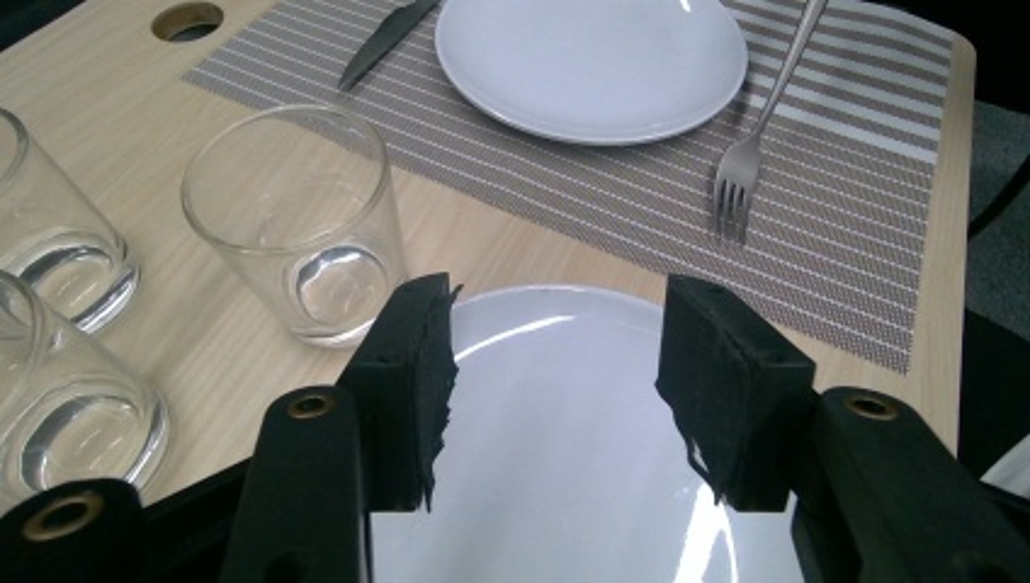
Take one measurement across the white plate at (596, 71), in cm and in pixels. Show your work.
True span: about 18.5 cm
Opposite edges: (448, 72), (744, 72)
Apparent span = 744 - 448 = 296 px
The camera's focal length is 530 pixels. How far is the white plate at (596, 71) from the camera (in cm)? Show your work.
Depth = focal length * true span / apparent span = 530 * 18.5 / 296 = 33.1 cm
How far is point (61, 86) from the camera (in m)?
0.340
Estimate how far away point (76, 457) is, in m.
0.178
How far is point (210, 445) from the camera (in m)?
0.224
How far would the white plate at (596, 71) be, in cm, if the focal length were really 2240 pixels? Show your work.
Depth = focal length * true span / apparent span = 2240 * 18.5 / 296 = 140.0 cm
